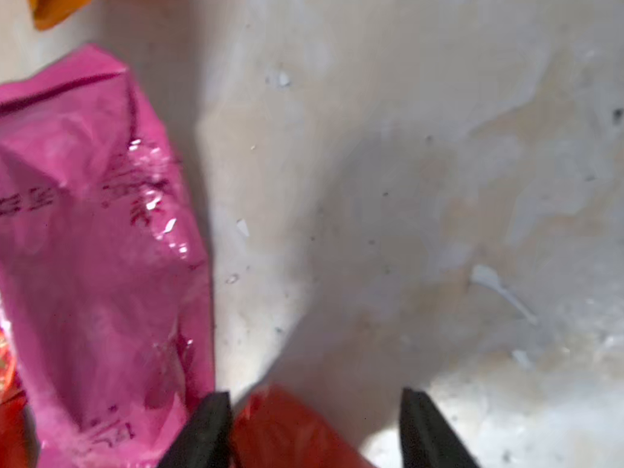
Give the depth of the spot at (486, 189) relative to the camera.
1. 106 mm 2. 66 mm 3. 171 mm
1.
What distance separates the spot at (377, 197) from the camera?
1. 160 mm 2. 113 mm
2.
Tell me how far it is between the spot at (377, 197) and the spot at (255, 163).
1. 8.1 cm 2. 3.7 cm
2.
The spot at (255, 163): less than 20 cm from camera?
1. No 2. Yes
2.
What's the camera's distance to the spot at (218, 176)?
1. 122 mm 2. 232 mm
1.
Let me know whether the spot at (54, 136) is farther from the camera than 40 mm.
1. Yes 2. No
1.
